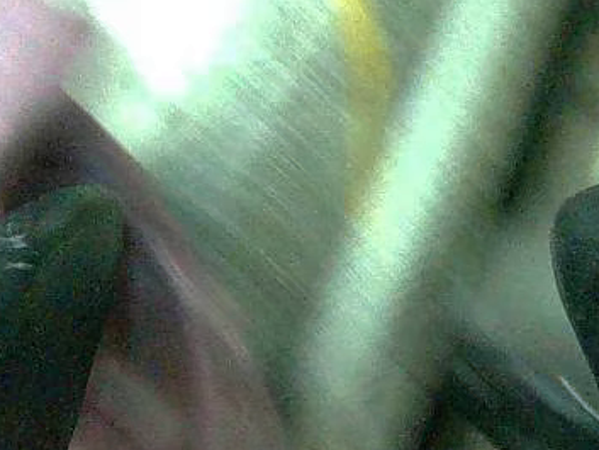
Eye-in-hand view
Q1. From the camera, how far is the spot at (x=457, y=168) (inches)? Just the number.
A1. 8.6

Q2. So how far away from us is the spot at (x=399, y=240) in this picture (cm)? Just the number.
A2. 19.4

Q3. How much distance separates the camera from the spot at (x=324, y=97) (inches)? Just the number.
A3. 6.8

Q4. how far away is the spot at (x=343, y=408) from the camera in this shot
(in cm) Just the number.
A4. 17.7

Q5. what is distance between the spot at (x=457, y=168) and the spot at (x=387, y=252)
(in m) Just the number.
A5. 0.046

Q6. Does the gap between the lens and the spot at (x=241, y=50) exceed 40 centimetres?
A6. No.

